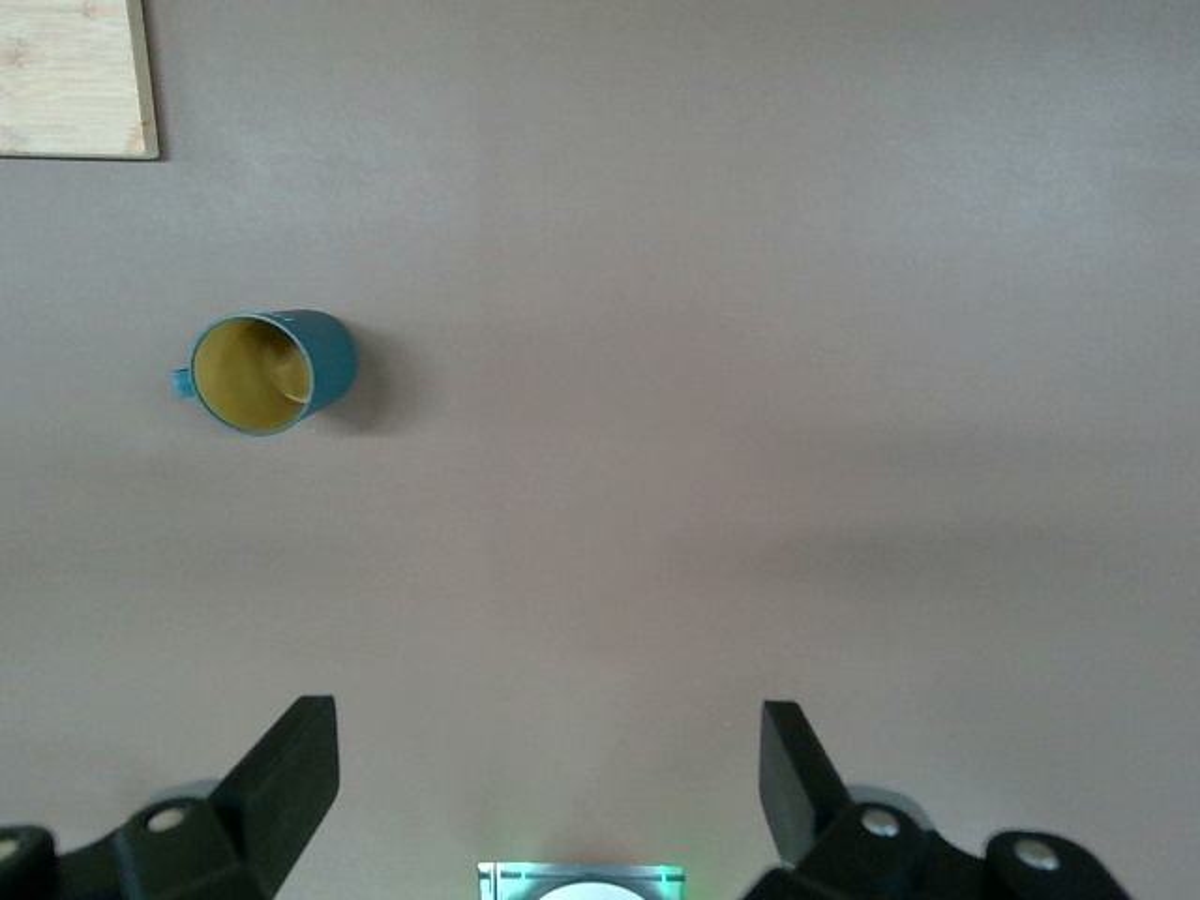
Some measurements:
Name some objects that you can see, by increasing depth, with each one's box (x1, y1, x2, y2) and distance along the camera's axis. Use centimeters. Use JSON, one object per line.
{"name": "light wooden board", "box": [0, 0, 158, 159], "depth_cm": 50.5}
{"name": "blue mug", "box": [172, 309, 358, 435], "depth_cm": 55.1}

